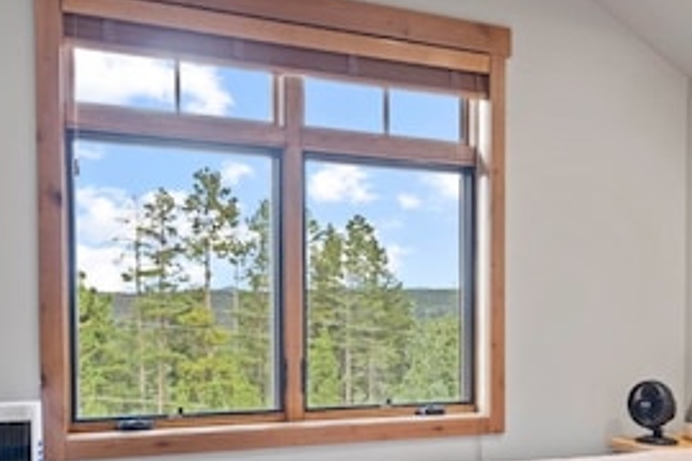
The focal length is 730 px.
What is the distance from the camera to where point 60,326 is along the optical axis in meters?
2.71

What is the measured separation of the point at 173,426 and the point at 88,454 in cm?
36

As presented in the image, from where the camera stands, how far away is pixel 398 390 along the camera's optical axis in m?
3.39

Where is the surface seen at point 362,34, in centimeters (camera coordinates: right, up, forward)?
(8, 82, 331)

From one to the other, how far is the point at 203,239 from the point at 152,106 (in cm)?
57

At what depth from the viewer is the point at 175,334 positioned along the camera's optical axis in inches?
120

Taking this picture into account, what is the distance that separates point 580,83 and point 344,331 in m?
1.72

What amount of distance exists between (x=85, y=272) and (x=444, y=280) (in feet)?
5.36

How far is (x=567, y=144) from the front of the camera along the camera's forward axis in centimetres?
367

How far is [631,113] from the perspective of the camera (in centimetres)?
382

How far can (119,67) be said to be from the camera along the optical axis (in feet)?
9.98

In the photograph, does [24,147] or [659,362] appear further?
[659,362]

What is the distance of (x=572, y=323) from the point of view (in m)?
3.56

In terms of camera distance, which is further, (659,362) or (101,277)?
(659,362)

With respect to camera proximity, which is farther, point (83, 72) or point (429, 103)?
point (429, 103)

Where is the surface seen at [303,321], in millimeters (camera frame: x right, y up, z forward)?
(-183, -417, 3213)

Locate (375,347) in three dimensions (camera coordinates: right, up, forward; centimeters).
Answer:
(14, -56, 338)

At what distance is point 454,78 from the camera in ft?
11.5

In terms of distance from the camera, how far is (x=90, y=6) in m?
2.90

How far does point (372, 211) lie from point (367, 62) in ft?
2.13

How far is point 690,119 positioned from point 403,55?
1.66 metres
